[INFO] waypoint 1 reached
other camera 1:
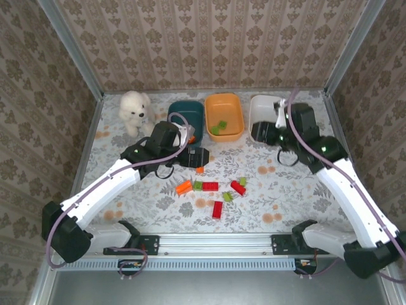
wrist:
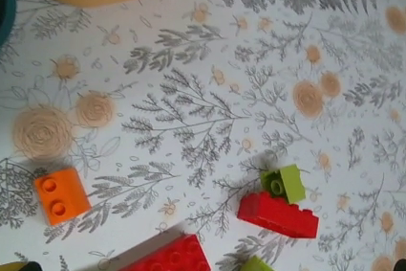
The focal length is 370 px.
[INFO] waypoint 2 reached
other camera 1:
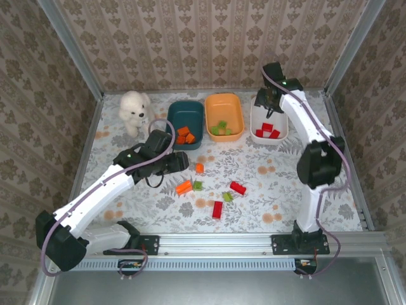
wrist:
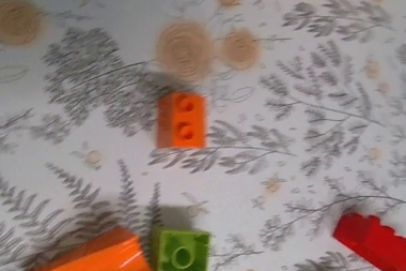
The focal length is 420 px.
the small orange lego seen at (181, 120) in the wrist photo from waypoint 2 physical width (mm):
30
